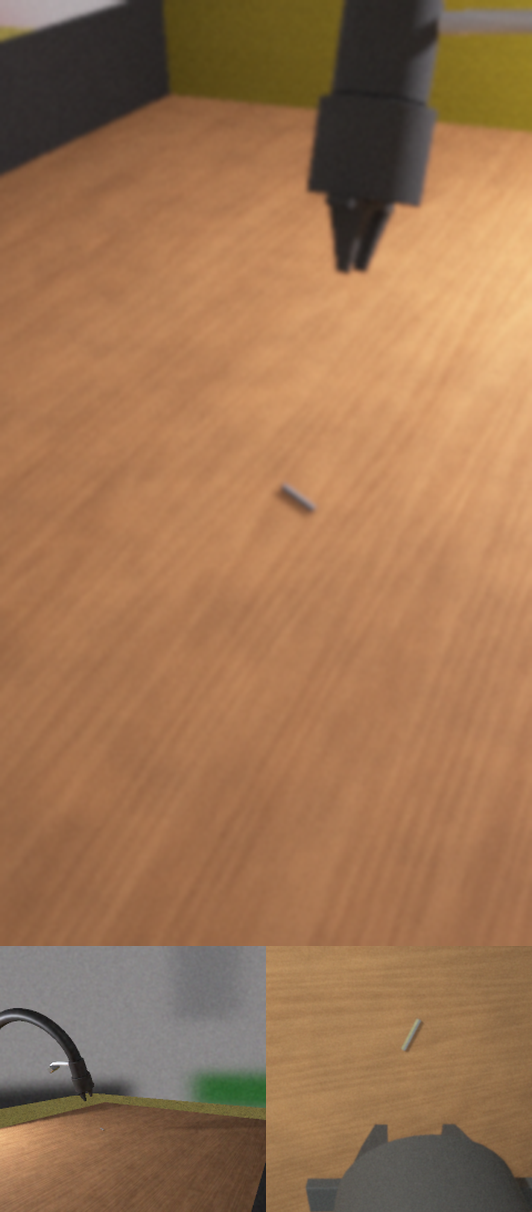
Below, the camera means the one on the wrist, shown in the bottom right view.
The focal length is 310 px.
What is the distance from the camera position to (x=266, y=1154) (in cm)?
33.5

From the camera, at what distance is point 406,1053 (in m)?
0.347

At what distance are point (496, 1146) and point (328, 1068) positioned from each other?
13.01 inches

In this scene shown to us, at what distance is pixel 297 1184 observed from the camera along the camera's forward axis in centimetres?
37.6

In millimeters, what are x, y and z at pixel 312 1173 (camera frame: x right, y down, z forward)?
(-108, 119, 377)

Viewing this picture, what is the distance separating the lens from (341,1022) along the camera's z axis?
297mm

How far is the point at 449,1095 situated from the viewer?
40.8 centimetres

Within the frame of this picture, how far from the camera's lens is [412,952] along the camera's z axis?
293 mm

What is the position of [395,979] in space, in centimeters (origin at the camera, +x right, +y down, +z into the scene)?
(-0.4, -9.7, 29.9)

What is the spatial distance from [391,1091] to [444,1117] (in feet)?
0.332

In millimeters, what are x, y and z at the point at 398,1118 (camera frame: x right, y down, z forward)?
(-1, 51, 392)

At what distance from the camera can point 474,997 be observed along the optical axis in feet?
1.142

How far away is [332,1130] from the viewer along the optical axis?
35.7 cm

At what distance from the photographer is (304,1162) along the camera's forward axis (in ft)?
1.193
